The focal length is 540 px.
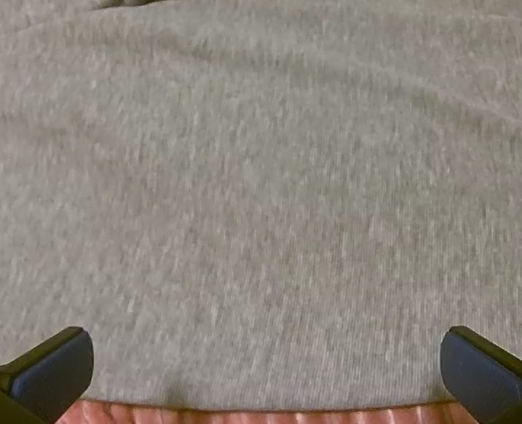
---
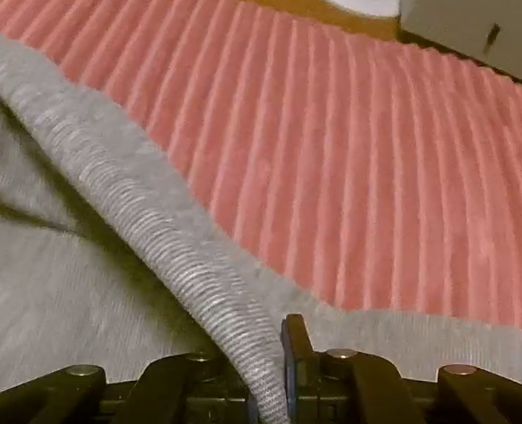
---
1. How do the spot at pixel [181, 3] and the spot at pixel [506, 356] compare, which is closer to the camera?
The spot at pixel [506, 356].
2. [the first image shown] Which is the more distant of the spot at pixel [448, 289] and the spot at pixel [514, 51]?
The spot at pixel [514, 51].
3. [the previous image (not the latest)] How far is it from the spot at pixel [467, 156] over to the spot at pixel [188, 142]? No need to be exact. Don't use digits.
One hundred twenty-four millimetres.
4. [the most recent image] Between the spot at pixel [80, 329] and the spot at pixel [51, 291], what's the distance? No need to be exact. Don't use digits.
Seventeen millimetres.
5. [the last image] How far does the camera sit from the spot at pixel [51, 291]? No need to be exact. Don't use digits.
One hundred sixty-four millimetres.
